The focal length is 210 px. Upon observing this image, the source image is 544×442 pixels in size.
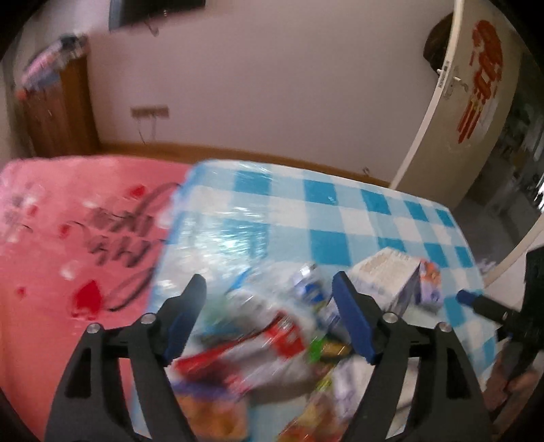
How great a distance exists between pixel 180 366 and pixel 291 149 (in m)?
1.372

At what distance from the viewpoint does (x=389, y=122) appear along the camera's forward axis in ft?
3.529

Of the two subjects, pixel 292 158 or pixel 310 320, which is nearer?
pixel 310 320

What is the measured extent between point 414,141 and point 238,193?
3.276ft

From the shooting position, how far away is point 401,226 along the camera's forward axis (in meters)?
0.316

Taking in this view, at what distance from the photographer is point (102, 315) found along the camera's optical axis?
24.1 cm

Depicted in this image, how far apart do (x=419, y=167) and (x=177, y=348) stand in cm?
123.6

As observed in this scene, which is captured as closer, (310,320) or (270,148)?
(310,320)

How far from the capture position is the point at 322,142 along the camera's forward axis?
1.273 meters

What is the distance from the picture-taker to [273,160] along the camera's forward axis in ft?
4.652

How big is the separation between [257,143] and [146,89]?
915mm

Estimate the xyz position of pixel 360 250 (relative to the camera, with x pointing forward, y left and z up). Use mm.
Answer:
(271, -129, -39)

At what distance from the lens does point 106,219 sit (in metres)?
0.360

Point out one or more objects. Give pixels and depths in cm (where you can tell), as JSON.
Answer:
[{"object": "pink bed", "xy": [68, 238]}, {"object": "checked counter", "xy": [340, 218], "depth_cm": 30.7}, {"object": "door", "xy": [469, 85]}]

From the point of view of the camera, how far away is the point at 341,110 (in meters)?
1.086

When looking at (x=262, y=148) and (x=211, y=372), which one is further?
(x=262, y=148)

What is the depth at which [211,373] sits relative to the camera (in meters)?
0.130

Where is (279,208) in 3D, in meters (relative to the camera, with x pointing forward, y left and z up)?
(0.302, -0.016, 0.020)
